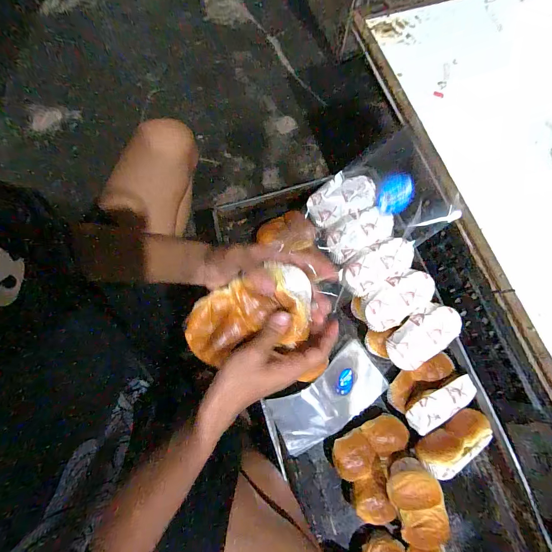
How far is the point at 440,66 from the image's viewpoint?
625 mm

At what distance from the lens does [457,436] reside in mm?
516

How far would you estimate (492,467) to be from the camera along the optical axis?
1.851 ft

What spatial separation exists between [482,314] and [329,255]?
29.4cm

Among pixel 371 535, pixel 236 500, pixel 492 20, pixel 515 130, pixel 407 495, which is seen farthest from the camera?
pixel 492 20

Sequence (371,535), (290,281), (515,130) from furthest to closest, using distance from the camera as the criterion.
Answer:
(515,130) → (371,535) → (290,281)

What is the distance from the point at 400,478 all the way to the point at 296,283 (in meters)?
0.395

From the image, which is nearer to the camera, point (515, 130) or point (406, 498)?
point (406, 498)

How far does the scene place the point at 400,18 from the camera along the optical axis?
0.646 metres

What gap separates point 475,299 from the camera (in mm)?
557

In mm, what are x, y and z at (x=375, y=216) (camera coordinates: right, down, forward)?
(192, -114, 586)

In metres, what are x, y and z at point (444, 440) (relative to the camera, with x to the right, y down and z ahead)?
(0.283, 0.276, 0.512)

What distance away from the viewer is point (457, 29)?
2.112 feet

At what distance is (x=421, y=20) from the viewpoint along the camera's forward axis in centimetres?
64.9

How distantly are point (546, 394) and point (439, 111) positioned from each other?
53.3cm

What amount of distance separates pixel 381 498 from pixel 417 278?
1.239ft

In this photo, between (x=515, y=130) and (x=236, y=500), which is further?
(x=515, y=130)

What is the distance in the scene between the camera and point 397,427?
0.539 meters

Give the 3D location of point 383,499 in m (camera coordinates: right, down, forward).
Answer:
(0.179, 0.371, 0.505)

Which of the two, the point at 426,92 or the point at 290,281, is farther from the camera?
the point at 426,92

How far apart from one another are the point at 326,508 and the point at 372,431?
0.155 meters

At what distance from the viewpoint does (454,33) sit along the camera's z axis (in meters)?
0.641

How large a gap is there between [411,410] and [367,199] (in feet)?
1.288
